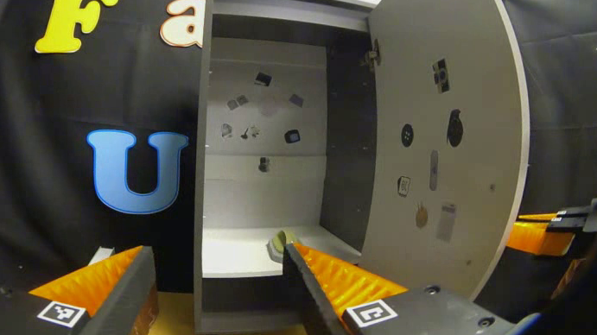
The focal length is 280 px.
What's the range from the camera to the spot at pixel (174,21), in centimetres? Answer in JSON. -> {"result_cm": 76.8}
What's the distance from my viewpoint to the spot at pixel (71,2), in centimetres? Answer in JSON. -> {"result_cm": 54.9}
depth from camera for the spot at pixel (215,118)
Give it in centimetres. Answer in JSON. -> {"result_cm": 75.6}
